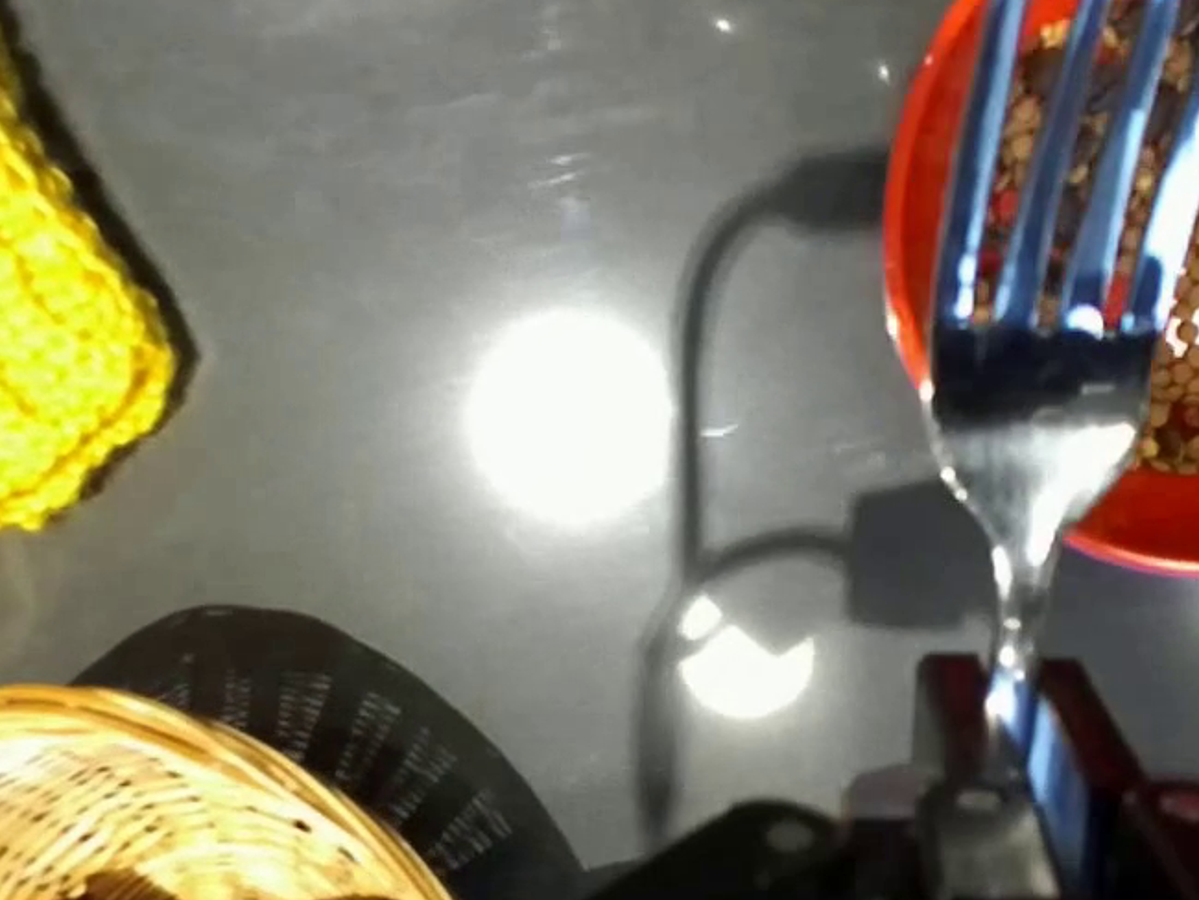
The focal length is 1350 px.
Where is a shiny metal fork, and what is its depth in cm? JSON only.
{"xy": [1033, 395], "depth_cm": 15.4}
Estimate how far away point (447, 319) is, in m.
0.320
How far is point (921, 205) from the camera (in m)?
0.284
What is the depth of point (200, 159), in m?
0.314
